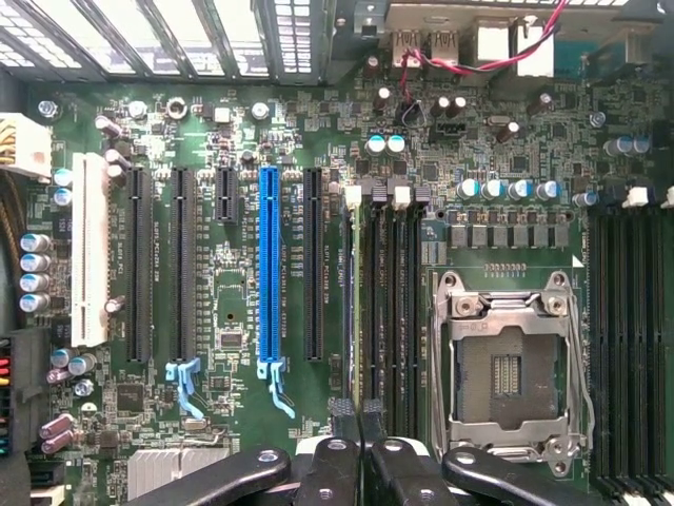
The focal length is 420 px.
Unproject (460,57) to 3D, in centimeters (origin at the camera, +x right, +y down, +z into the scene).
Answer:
(6.0, -9.6, 19.7)

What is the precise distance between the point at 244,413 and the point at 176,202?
0.345ft

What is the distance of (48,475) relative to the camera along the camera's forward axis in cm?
18.8

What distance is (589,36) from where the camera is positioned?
193 mm

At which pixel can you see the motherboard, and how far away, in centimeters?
(238, 300), 20.0 centimeters

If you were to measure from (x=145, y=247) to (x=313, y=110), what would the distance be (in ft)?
0.34

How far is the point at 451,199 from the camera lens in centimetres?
20.6

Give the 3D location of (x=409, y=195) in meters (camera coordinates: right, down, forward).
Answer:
(0.033, -0.028, 0.186)

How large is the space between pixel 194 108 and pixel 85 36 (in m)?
0.05

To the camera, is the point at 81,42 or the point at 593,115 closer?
the point at 81,42

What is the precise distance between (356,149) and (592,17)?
117mm

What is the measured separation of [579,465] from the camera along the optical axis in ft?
0.68

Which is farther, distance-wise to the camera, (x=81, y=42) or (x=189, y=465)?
(x=189, y=465)

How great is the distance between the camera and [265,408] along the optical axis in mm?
200

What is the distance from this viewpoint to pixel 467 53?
0.19 metres

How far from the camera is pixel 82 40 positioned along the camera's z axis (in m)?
0.17

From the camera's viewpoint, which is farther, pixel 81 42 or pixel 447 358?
pixel 447 358

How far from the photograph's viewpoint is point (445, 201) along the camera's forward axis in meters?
0.21
